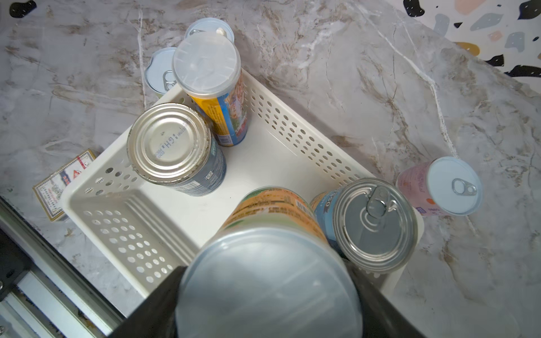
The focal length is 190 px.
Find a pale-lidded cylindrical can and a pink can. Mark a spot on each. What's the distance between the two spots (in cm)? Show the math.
Pale-lidded cylindrical can: at (175, 155), depth ~ 19.5 cm
Pink can: at (440, 186), depth ~ 25.5 cm
Offset across the image ~ 32.8 cm
Depth offset = 25.5 - 19.5 = 6.0 cm
Total distance = sqrt(offset across the image**2 + depth offset**2) = sqrt(32.8**2 + 6.0**2) = 33.3 cm
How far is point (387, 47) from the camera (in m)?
0.379
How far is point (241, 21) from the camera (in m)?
0.375
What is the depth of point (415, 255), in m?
0.290
